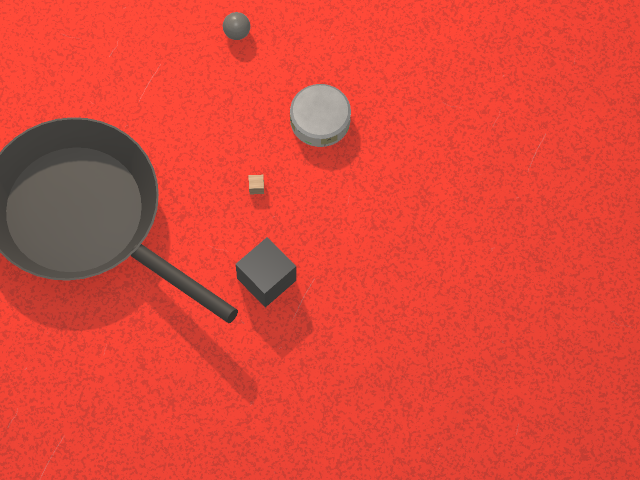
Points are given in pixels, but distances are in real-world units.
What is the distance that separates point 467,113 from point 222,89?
350mm

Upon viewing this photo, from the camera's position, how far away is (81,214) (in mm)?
2243

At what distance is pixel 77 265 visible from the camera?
2.22 meters

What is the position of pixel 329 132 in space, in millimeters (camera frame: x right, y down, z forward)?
(13, -149, 2259)

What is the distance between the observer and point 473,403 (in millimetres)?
2155

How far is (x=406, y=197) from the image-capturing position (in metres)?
2.26

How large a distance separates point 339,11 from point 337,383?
56.1 cm

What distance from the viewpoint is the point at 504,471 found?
212.2 cm

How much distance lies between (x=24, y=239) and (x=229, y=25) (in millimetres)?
420

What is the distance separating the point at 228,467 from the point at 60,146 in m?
0.52

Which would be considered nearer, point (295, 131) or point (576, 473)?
point (576, 473)

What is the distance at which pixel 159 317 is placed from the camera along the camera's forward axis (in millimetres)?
2194

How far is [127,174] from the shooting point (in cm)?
226.6

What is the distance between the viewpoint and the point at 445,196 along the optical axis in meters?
2.26

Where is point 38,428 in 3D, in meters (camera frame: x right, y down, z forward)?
(-0.369, 0.247, 2.136)
